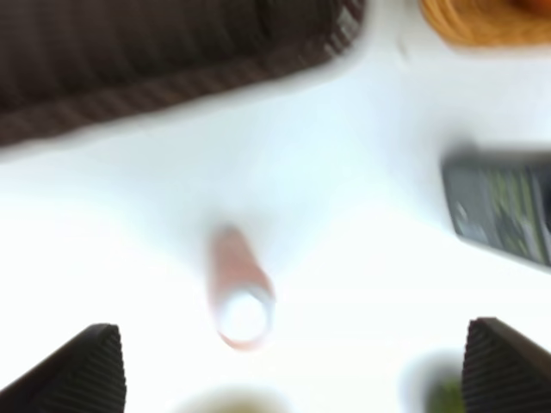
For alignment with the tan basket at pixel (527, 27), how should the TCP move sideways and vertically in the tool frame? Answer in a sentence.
Lining up the fingers on the tan basket at pixel (527, 27) means moving them 13 centimeters right and 6 centimeters up.
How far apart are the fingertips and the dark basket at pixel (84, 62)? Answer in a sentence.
The gap between the jaw tips and the dark basket at pixel (84, 62) is about 24 centimeters.
